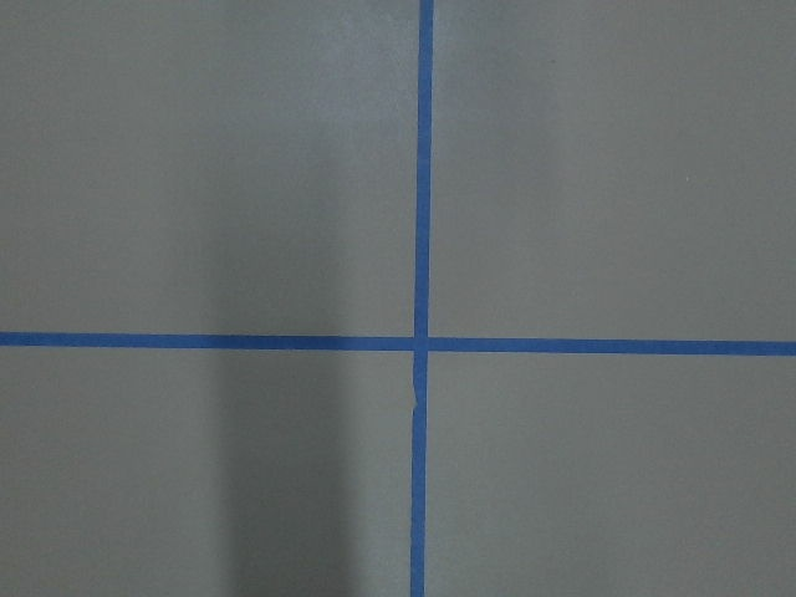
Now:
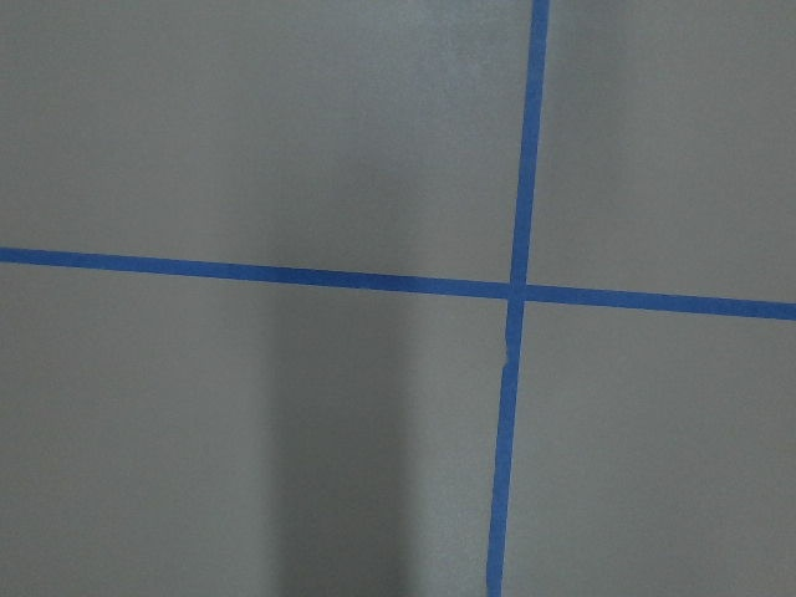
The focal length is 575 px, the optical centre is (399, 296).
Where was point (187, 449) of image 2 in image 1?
[135, 505]
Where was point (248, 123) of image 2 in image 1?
[180, 211]
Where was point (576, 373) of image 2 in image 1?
[475, 411]
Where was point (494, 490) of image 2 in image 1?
[412, 519]
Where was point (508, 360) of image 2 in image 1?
[417, 403]
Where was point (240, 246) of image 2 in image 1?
[177, 319]
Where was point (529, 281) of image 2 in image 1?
[430, 334]
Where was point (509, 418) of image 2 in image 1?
[421, 454]
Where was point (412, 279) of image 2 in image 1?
[330, 338]
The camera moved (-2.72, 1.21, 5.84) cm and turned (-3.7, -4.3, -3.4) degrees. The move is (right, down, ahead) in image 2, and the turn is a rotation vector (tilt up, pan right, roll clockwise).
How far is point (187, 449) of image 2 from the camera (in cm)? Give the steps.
Match in image 1: (135, 505)
Lens distortion: small
Without the rotation = (135, 505) rotated by (3.7, 4.3, 3.4) degrees = (180, 444)
Parallax in x = 180 − 187 = -7 px, too small to triangulate
Depth by eye ≈ 37.2 cm
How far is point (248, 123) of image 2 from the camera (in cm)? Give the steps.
Match in image 1: (180, 211)
Lens distortion: small
Without the rotation = (180, 211) rotated by (3.7, 4.3, 3.4) degrees = (232, 164)
Parallax in y = 164 − 123 = 41 px
Pixels from centre = 164 − 296 = -132 px
Depth = (focal length × move down − pixels from centre × move ahead) / parallax = (575 × 1.21 − (-132) × 5.84) / 41 = (695.75 − (-770.88)) / 41 = 1466.63 / 41 = 35.8 cm
